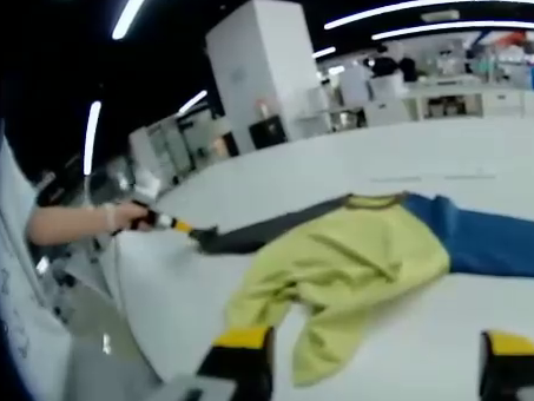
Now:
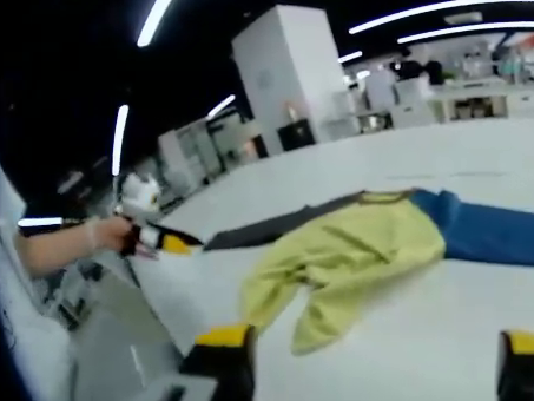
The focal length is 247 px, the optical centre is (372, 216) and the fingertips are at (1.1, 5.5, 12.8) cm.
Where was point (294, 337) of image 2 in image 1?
[293, 367]
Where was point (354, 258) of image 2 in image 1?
[350, 274]
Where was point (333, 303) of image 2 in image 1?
[334, 328]
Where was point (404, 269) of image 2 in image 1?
[410, 287]
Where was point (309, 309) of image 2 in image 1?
[308, 335]
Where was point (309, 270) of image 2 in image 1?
[300, 287]
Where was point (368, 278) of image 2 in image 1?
[372, 299]
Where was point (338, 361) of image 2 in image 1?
[342, 390]
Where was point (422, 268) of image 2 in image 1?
[428, 284]
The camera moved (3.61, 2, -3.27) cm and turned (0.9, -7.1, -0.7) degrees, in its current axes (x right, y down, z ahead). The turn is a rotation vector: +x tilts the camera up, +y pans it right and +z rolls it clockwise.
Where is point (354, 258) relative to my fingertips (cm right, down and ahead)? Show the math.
In image 1: (350, 274)
Lens distortion: small
With the camera's turn undone = (350, 274) rotated by (-0.9, 7.1, 0.7) degrees = (380, 278)
Parallax in x = 380 - 354 = 26 px
Pixels from centre = 380 - 372 = 8 px
Depth = (focal length · move right - pixels from centre · move ahead) / parallax = (247 · 3.61 - 8 · (-3.27)) / 26 = (891.67 - (-26.16)) / 26 = 917.83 / 26 = 35.3 cm
Right of the camera ≈ -2.6 cm
Down from the camera ≈ 6.2 cm
Offset = (right, down, depth) - fingertips = (-2.6, 6.2, 35.3) - (1.1, 5.5, 12.8) = (-3.7, 0.7, 22.5) cm
If I closed now, would that point be between the fingertips? no
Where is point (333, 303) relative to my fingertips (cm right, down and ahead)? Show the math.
In image 1: (334, 328)
Lens distortion: small
With the camera's turn undone = (334, 328) rotated by (-0.9, 7.1, 0.7) degrees = (363, 331)
Parallax in x = 363 - 333 = 30 px
Pixels from centre = 363 - 372 = -9 px
Depth = (focal length · move right - pixels from centre · move ahead) / parallax = (247 · 3.61 - (-9) · (-3.27)) / 30 = (891.67 - 29.43) / 30 = 862.24 / 30 = 28.7 cm
Right of the camera ≈ -4.9 cm
Down from the camera ≈ 10.8 cm
Offset = (right, down, depth) - fingertips = (-4.9, 10.8, 28.7) - (1.1, 5.5, 12.8) = (-6.0, 5.3, 15.9) cm
If I closed now, would that point be between the fingertips? no
